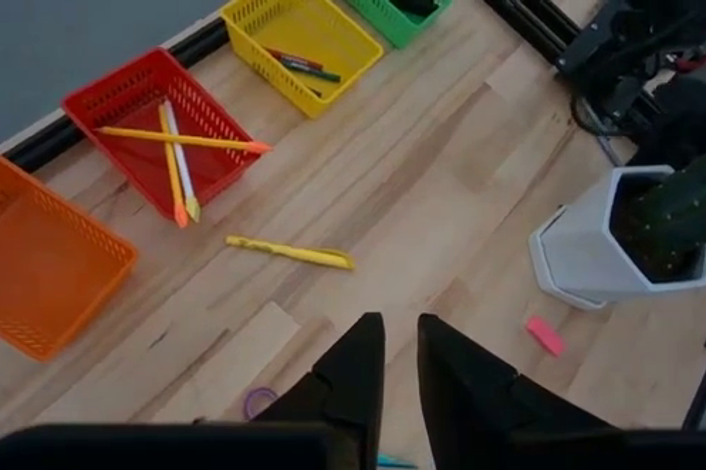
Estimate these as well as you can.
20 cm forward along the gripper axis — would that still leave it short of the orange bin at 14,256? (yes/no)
yes
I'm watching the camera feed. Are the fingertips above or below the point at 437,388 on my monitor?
above
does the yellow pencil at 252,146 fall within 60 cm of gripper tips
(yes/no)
yes
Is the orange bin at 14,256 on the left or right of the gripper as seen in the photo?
left
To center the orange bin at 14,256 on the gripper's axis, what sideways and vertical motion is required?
left 32.8 cm, then down 8.3 cm
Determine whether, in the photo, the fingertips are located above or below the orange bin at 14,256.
below
